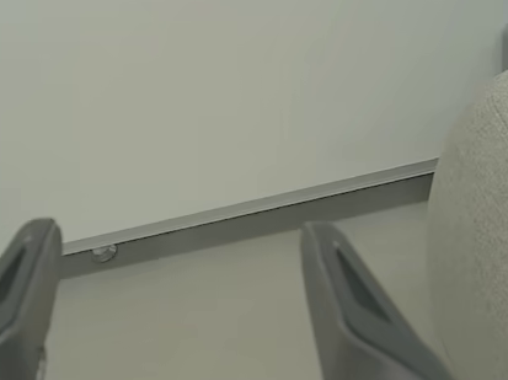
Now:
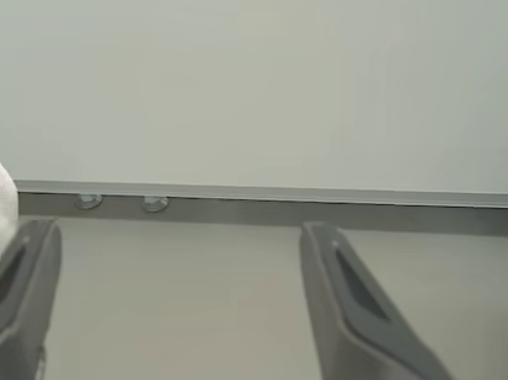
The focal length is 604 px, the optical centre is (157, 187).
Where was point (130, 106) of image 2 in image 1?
[52, 166]
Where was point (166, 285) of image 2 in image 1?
[128, 325]
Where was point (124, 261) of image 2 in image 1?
[85, 311]
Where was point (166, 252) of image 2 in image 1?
[123, 293]
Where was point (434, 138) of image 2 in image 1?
[332, 127]
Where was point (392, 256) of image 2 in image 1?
hidden
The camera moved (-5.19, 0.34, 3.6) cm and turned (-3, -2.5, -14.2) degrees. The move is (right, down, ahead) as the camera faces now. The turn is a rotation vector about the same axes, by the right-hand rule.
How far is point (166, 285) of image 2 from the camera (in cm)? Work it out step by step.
Same point in image 1: (128, 325)
Lens distortion: small
With the camera's turn undone = (128, 325) rotated by (3, 2.5, 14.2) degrees = (126, 284)
Shift in x = 126 - 166 = -40 px
Pixels from centre = 126 - 157 = -31 px
Depth = (focal length * move right - pixels from centre * move ahead) / shift = (604 * (-5.19) - (-31) * 3.6) / (-40) = (-3134.76 - (-111.6)) / (-40) = -3023.16 / (-40) = 75.6 cm
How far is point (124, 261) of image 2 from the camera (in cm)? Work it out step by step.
Same point in image 1: (85, 311)
Lens distortion: small
With the camera's turn undone = (85, 311) rotated by (3, 2.5, 14.2) degrees = (88, 260)
Shift in x = 88 - 124 = -36 px
Pixels from centre = 88 - 157 = -69 px
Depth = (focal length * move right - pixels from centre * move ahead) / shift = (604 * (-5.19) - (-69) * 3.6) / (-36) = (-3134.76 - (-248.4)) / (-36) = -2886.36 / (-36) = 80.2 cm
